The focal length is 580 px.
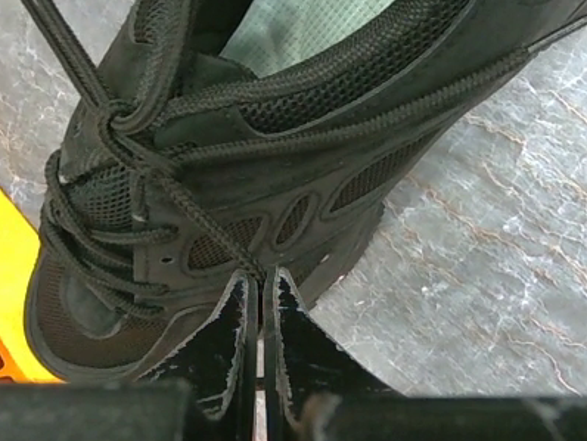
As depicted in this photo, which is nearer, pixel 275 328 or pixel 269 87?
pixel 275 328

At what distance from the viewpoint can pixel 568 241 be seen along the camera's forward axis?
0.679 feet

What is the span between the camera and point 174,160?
5.18 inches

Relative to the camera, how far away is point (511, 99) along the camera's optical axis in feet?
0.660

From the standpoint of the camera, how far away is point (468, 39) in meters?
0.123

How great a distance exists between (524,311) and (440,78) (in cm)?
12.2

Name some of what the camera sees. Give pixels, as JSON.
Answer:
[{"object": "thin black lace", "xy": [190, 208]}, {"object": "tongue", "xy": [210, 77]}]

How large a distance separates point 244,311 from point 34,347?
16.8 centimetres

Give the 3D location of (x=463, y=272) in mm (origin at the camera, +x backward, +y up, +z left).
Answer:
(-225, -20, -65)

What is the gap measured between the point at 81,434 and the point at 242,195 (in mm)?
116

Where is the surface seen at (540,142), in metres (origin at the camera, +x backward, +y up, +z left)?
(-0.202, 0.027, -0.085)

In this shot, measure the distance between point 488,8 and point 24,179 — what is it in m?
0.259

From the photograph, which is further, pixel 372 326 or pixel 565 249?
pixel 372 326

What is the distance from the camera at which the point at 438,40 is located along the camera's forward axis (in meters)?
0.120

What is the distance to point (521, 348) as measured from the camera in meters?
0.224

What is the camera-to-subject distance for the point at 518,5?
12.6 centimetres

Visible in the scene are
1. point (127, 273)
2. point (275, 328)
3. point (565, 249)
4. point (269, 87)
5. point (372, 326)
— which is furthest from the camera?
point (372, 326)

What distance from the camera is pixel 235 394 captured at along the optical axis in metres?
0.072
